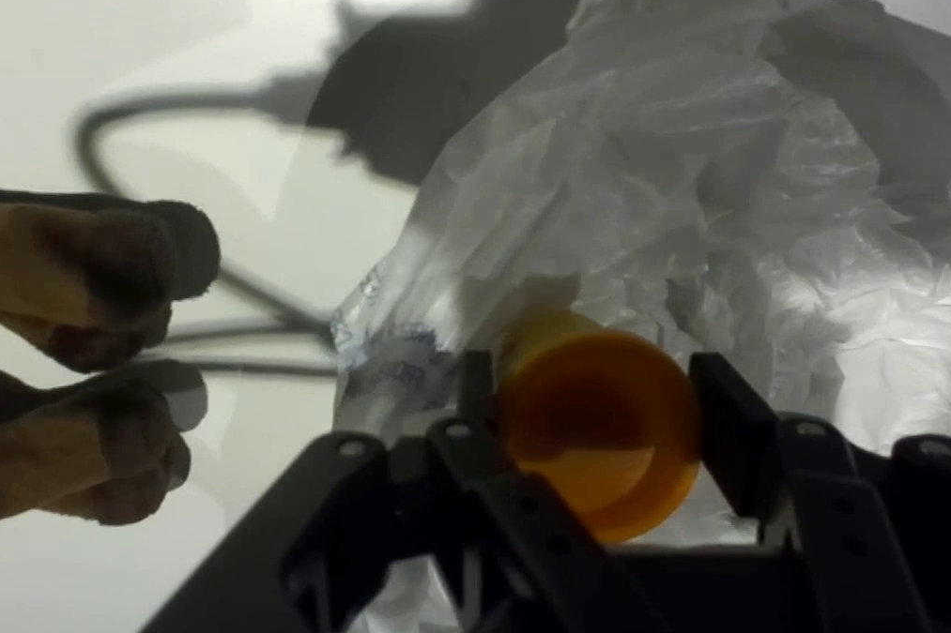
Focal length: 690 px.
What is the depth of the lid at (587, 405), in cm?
16.8
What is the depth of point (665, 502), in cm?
15.5
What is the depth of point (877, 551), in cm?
8.7
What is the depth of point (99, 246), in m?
0.170
